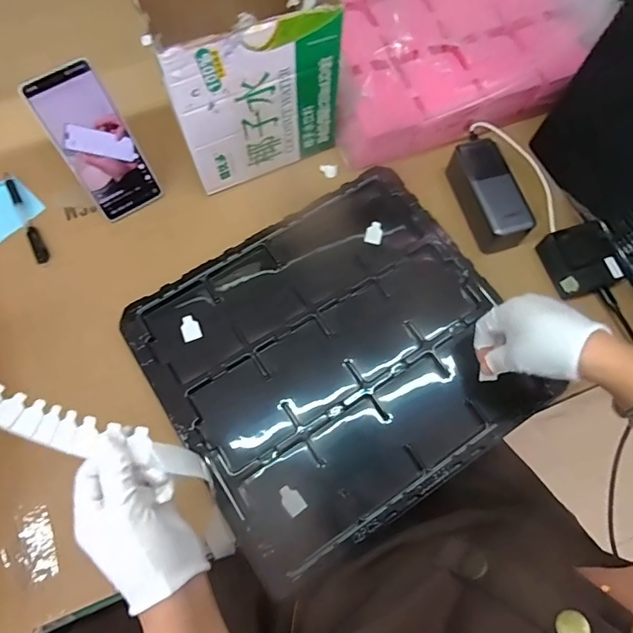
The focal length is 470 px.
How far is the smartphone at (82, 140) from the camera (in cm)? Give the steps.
Edge pixels: (51, 71), (138, 210)
Actual span parallel to the image plane ≈ 18.8 cm
Span in the image = sqrt((138 - 51)^2 + (210 - 71)^2) = 164 px
Distance from the camera = focal length * actual span / span in the image = 470 * 18.8 / 164 = 53.9 cm
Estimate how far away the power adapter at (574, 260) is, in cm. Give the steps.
Edge pixels: (547, 273), (613, 246)
Actual span parallel to the image plane ≈ 8.5 cm
Span in the image = sqrt((613 - 547)^2 + (273 - 246)^2) = 71 px
Distance from the camera = focal length * actual span / span in the image = 470 * 8.5 / 71 = 56.3 cm
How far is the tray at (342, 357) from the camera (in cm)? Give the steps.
Edge pixels: (214, 492), (498, 294)
Actual span parallel to the image plane ≈ 38.3 cm
Span in the image = sqrt((498 - 214)^2 + (492 - 294)^2) = 346 px
Distance from the camera = focal length * actual span / span in the image = 470 * 38.3 / 346 = 52.0 cm
